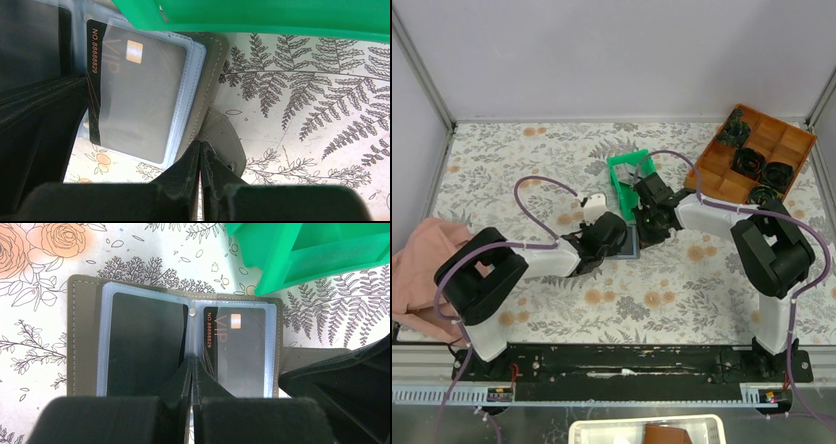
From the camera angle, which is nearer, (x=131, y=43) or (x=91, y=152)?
(x=131, y=43)

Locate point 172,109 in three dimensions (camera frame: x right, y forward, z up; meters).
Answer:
(-0.014, 0.140, 0.001)

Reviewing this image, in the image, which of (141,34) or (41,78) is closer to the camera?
(141,34)

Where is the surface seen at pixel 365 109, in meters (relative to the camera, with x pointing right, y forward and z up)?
(0.088, 0.113, 0.000)

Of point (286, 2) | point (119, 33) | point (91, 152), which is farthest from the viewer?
point (91, 152)

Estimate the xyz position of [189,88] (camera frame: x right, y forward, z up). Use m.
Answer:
(-0.003, 0.132, 0.012)

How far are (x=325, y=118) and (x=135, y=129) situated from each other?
115 mm

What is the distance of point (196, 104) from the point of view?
0.445ft

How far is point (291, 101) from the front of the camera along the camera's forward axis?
0.402 ft

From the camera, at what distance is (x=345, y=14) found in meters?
0.07

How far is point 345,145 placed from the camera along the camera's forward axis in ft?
0.41

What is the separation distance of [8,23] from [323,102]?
18.4 centimetres

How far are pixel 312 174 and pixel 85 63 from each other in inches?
6.13

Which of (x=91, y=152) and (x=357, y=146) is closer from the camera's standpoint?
(x=357, y=146)

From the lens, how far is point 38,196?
3.3cm

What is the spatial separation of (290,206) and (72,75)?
0.14 m

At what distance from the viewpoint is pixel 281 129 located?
13.1cm

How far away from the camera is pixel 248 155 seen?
0.476 ft

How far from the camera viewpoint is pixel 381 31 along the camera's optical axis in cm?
7.0

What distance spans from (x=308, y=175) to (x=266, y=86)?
0.07m

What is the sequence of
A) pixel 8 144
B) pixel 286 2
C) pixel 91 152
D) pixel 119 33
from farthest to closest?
pixel 91 152
pixel 119 33
pixel 8 144
pixel 286 2

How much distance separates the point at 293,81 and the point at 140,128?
9.8 cm

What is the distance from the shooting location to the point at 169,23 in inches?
3.41
